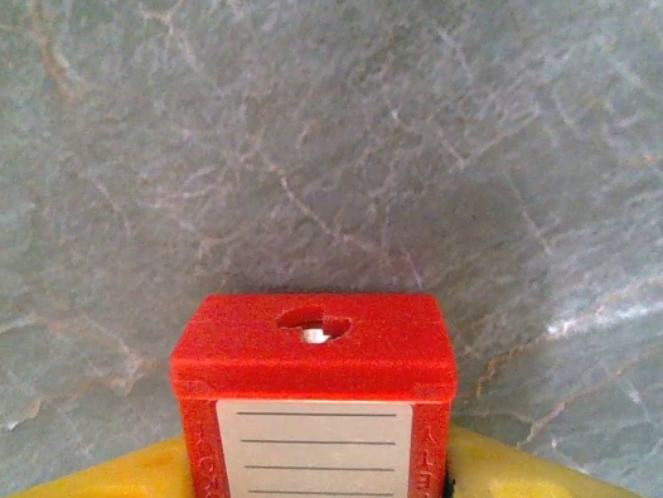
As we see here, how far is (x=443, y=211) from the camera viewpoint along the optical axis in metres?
0.08

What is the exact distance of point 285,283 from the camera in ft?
0.28

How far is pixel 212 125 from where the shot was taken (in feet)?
0.25

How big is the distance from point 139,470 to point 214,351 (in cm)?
2.3

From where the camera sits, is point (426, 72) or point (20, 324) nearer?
point (426, 72)

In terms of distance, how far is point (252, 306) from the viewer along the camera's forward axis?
8.0cm

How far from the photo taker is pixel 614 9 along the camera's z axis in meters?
0.06

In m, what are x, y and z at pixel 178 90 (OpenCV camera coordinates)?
(-0.023, -0.023, 0.074)

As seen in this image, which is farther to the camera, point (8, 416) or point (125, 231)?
point (8, 416)

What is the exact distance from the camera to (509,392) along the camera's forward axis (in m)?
0.09

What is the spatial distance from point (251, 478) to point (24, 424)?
6.4cm

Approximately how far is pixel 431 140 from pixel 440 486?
0.05m

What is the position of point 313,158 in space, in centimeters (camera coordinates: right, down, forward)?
(-0.3, -1.4, 7.6)

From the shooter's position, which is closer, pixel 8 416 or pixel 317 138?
pixel 317 138

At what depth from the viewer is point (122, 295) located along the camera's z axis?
8.9 cm

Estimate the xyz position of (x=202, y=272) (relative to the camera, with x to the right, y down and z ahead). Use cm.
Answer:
(-2.2, 0.4, 8.5)

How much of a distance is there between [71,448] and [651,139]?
4.88 inches

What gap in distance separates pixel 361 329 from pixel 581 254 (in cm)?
3.6

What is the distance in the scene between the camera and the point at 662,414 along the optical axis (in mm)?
87

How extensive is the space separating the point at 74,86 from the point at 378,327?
59 millimetres

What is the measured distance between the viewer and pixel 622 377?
0.277ft
